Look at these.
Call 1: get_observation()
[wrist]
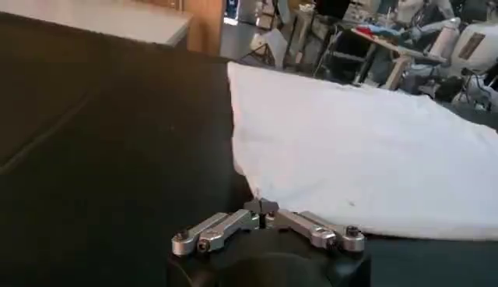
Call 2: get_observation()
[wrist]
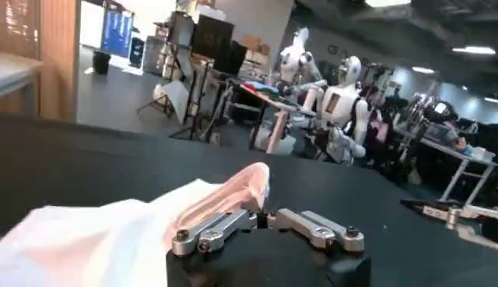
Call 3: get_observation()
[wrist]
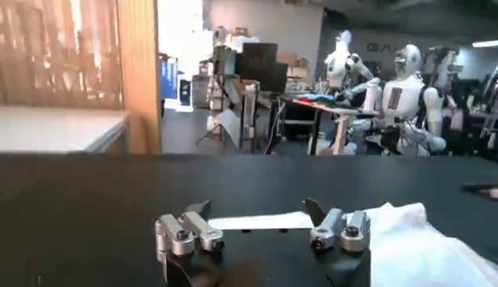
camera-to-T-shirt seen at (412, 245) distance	323 mm.
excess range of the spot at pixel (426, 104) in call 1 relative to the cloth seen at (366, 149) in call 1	257 mm.
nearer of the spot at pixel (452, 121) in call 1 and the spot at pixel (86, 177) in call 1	The spot at pixel (86, 177) in call 1.
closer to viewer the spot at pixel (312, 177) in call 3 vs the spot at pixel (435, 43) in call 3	The spot at pixel (312, 177) in call 3.
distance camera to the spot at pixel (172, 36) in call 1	779 mm.
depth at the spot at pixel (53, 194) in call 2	350 mm.
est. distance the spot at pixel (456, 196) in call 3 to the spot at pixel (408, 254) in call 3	284 mm.
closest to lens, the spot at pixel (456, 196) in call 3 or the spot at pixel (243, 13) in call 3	The spot at pixel (456, 196) in call 3.
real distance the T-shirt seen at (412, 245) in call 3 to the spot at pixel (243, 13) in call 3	5784 mm.
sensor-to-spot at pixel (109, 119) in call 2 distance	2675 mm.
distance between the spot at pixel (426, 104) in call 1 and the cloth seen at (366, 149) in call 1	393 mm.
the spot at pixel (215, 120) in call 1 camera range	399 mm.
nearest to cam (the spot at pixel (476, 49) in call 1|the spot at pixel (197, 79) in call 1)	The spot at pixel (197, 79) in call 1.
